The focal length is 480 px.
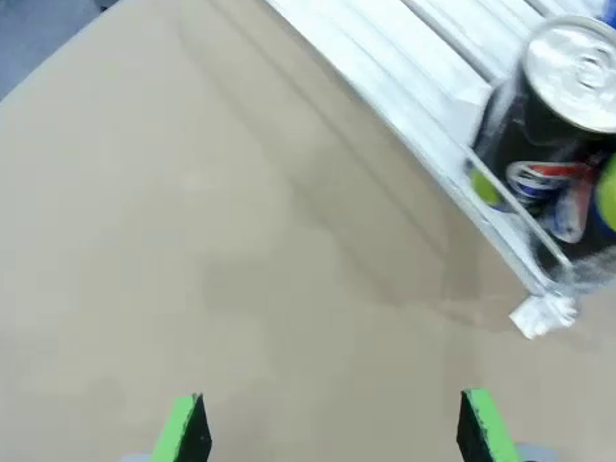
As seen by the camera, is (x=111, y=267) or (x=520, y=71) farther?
(x=111, y=267)

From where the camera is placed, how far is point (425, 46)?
0.285 m

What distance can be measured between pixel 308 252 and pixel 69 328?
169mm

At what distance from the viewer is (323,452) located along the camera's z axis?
0.818 ft

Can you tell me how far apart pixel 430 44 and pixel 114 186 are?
22.9 centimetres

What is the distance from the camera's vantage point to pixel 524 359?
24.4 cm

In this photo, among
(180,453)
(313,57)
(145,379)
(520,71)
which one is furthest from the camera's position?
(313,57)

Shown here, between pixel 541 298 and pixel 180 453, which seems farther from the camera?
pixel 541 298

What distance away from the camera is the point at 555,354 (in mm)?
241

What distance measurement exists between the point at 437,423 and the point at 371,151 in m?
0.164

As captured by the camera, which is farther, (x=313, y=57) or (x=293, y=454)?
(x=313, y=57)

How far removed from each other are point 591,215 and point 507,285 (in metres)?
0.100

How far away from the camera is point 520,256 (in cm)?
24.5

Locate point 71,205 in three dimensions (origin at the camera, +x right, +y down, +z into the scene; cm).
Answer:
(-16.6, -1.9, 30.4)

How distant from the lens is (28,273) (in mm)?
299

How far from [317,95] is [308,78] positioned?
1.5 cm

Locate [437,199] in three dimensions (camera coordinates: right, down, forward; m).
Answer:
(0.075, -0.019, 0.270)

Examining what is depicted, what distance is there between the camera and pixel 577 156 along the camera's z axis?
0.164m

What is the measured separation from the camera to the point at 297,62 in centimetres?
30.1

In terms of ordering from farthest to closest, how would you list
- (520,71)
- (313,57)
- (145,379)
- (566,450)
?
(313,57)
(145,379)
(566,450)
(520,71)

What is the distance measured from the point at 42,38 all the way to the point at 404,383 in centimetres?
182.9

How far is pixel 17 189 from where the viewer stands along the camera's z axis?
0.316 m

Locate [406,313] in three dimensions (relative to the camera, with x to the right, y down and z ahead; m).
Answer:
(0.055, 0.046, 0.259)
